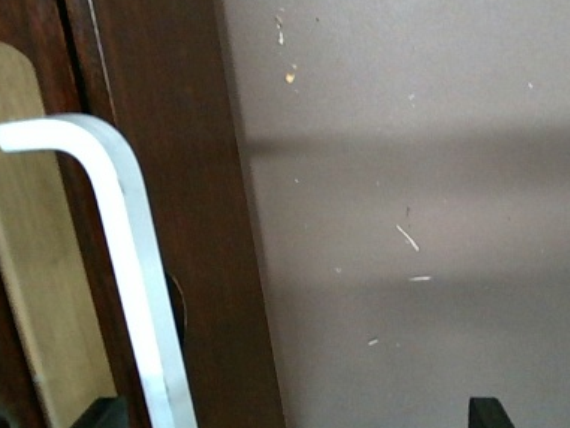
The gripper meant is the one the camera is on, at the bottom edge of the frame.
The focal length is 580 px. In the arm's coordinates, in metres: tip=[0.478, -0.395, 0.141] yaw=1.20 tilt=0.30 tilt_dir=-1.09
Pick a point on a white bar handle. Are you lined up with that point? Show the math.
White bar handle: pixel (138, 262)
Going straight down, the gripper lands at: (372, 225)
Error right in the picture: about -0.040 m
Error up in the picture: about 0.047 m, ignoring height (the point only appears below the landing spot because of the viewpoint)
Picture right, in the arm's axes = (cos(yaw), sin(yaw)) = (cos(1.20), sin(1.20)) = (0.362, 0.932)
Picture up, in the arm's axes = (-sin(yaw), cos(yaw)) = (-0.932, 0.362)
Move = error right * picture right + error up * picture up = -0.040 * (0.362, 0.932) + 0.047 * (-0.932, 0.362) = (-0.058, -0.020) m
New position = tip + move = (0.478, -0.395) + (-0.058, -0.020) = (0.420, -0.415) m
Distance to move = sqrt((-0.058)^2 + (-0.020)^2) = 0.061 m
Lined up (within 0.02 m)? 0.061 >= 0.02, so no
